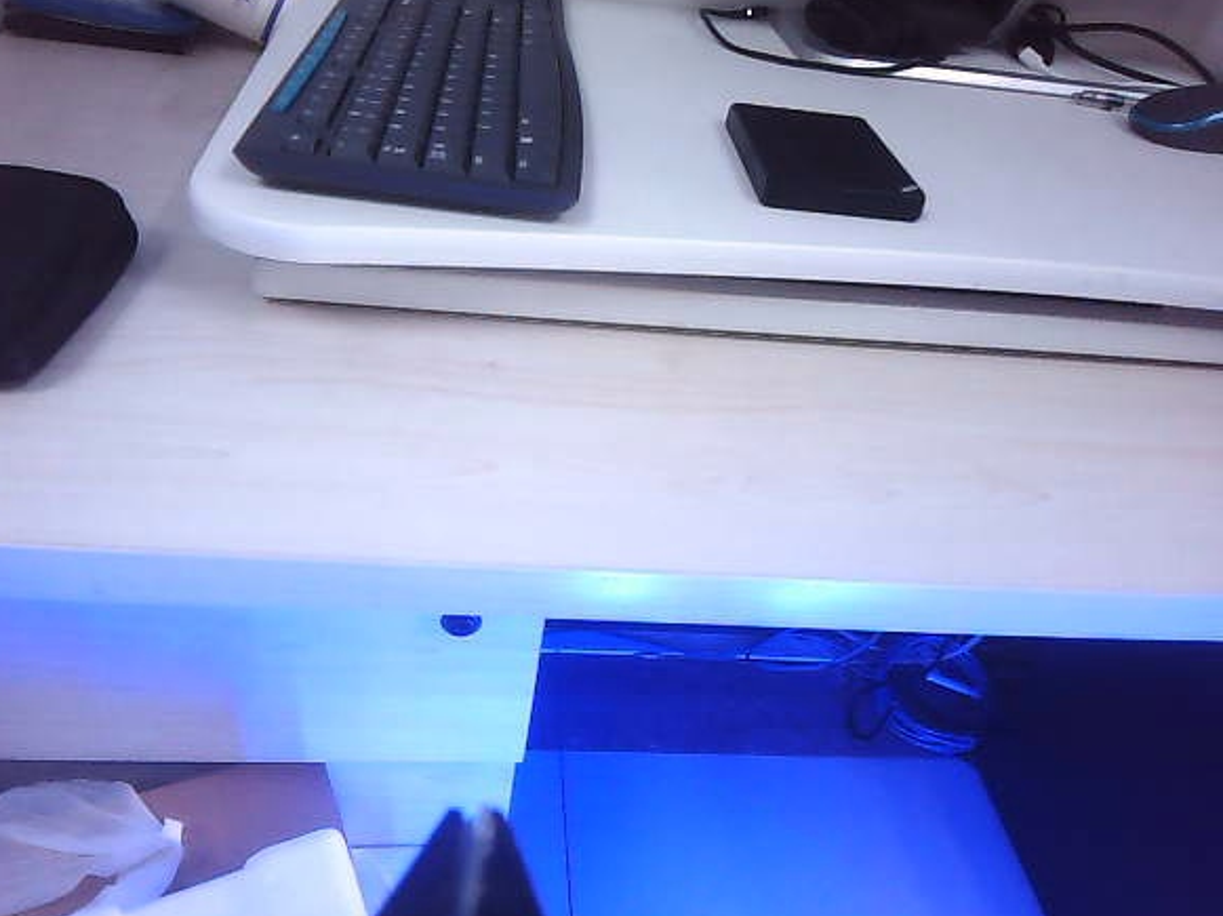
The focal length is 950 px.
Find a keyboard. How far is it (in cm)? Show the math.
Position in the image: (430, 93)
Opposite edges: (296, 62), (578, 97)
Apparent size = √((578 - 296)² + (97 - 62)²) = 284 px
Real size ≈ 14.7 cm
Distance from the camera = focal length · real size / apparent size = 950 · 14.7 / 284 = 49.2 cm
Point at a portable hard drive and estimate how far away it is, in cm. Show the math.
Position in the image: (824, 163)
Opposite edges: (739, 152), (909, 173)
Apparent size = √((909 - 739)² + (173 - 152)²) = 171 px
Real size ≈ 8.5 cm
Distance from the camera = focal length · real size / apparent size = 950 · 8.5 / 171 = 47.2 cm
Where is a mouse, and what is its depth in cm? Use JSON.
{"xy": [1184, 116], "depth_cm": 61.0}
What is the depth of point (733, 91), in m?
0.607
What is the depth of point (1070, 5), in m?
0.802
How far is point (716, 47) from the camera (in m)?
0.686
